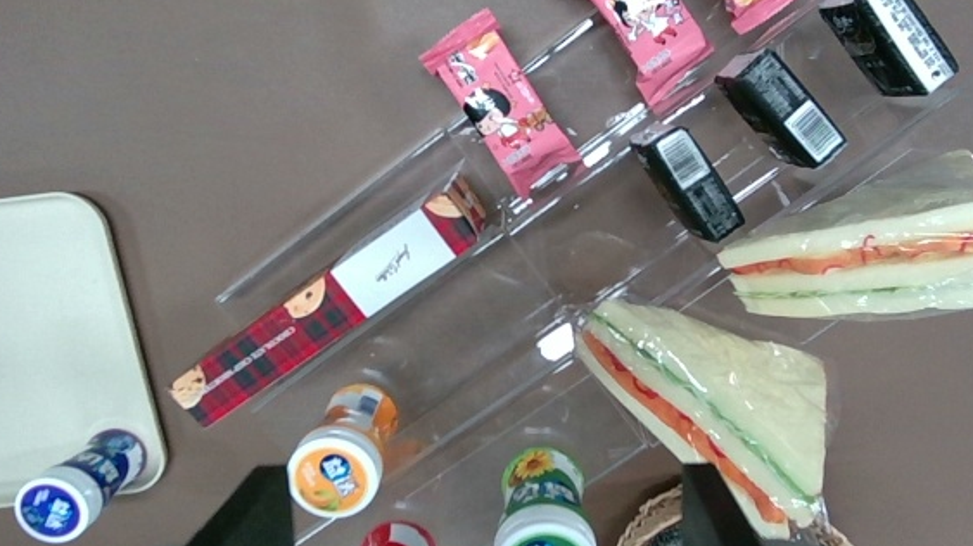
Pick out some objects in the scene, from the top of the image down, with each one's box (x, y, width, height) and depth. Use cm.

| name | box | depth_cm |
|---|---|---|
| pink snack packet | [420, 9, 161, 190] | 44.9 |
| small black box | [714, 50, 133, 118] | 37.6 |
| small black box | [631, 126, 114, 116] | 38.7 |
| red plaid cookie box | [169, 173, 317, 254] | 42.9 |
| wrapped sandwich | [576, 299, 252, 238] | 33.5 |
| white bottle | [287, 384, 110, 134] | 39.7 |
| white bottle | [14, 430, 133, 114] | 49.8 |

